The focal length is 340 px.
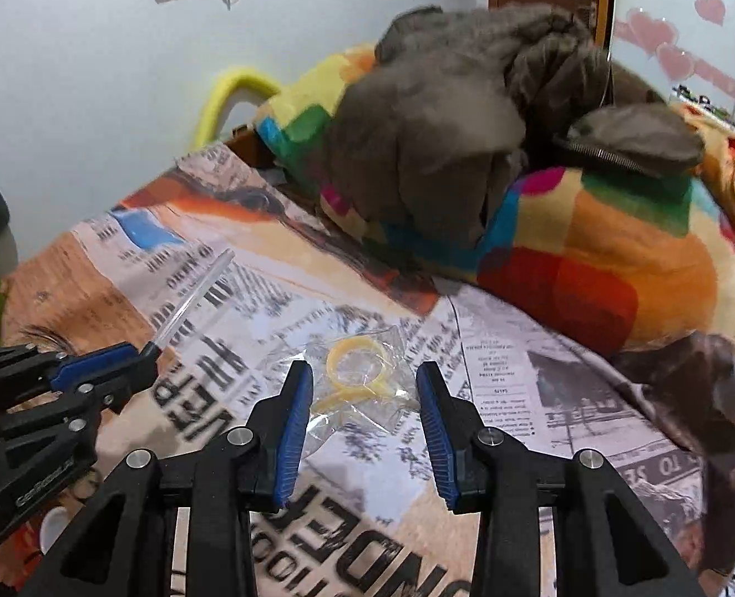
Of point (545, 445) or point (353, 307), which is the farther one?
point (353, 307)

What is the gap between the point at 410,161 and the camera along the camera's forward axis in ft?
0.785

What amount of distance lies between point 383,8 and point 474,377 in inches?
71.08

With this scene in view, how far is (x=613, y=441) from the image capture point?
0.631 ft

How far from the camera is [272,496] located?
6.4 cm

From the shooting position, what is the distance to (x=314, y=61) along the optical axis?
3.902 ft

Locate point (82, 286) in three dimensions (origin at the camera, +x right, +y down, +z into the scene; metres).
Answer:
(-0.331, -0.011, 0.296)

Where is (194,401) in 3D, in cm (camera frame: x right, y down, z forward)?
(-13.7, 8.3, 23.8)

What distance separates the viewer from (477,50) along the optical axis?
256mm

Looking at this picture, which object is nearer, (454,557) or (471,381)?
(454,557)

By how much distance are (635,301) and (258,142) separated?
0.679 meters

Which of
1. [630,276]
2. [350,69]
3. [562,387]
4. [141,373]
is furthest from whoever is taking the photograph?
[350,69]

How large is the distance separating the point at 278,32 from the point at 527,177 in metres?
1.231

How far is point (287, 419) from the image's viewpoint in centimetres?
8.7

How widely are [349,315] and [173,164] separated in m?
1.085

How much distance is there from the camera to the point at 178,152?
3.232 ft

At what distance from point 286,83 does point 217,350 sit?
1.288m

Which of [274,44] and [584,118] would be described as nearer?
[584,118]

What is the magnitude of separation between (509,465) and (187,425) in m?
0.239

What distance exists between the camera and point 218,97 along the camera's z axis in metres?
0.935

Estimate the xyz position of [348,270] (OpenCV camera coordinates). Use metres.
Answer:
(-0.018, -0.027, 0.325)

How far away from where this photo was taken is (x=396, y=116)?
238 mm

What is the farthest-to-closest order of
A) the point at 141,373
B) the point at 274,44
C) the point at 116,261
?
the point at 274,44 > the point at 116,261 > the point at 141,373
